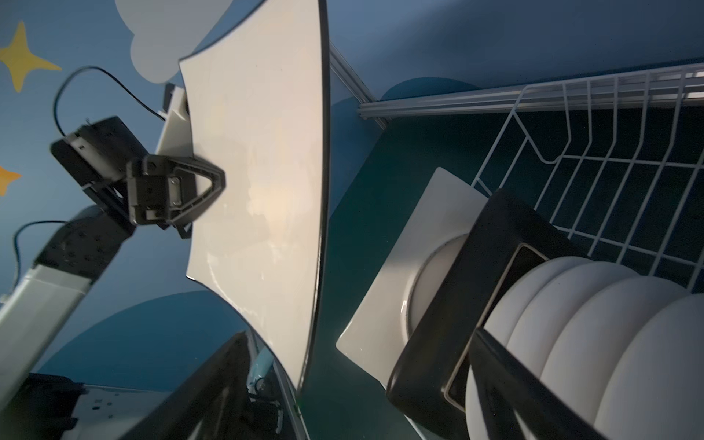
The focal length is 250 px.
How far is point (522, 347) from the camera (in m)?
0.18
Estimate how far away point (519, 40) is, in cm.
39.9
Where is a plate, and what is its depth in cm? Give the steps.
Location: (372, 340)
Opposite edges: (360, 366), (461, 180)
Size in the image = sqrt((461 - 360)**2 + (366 - 180)**2) = 212 px
True size ~ 21.4 cm
Distance = focal length * true size / size in the image = 250 * 21.4 / 212 = 25.2 cm
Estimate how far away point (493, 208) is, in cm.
21.9
